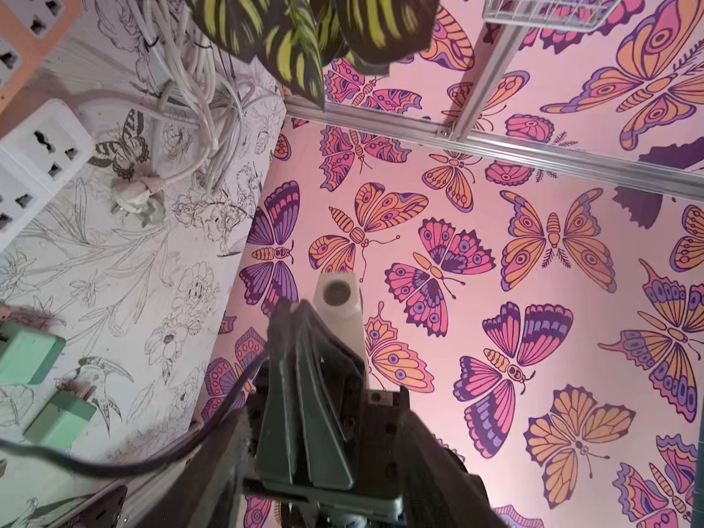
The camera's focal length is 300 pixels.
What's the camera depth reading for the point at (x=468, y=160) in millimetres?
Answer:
Approx. 693mm
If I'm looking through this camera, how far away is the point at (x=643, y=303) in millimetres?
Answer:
Approx. 635mm
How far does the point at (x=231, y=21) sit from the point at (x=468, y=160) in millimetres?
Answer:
Approx. 650mm
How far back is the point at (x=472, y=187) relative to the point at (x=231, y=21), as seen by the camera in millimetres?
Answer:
Approx. 546mm
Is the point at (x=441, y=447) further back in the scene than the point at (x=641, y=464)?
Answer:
No
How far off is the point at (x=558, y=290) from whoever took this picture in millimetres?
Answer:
Approx. 644mm
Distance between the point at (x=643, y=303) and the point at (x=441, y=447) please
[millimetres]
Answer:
Approx. 782mm
